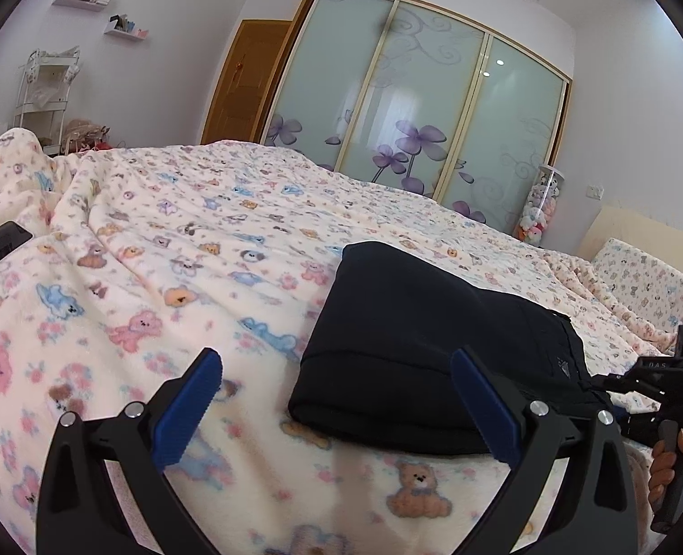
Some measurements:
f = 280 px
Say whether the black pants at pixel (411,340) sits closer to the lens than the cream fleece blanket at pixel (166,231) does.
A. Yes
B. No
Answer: A
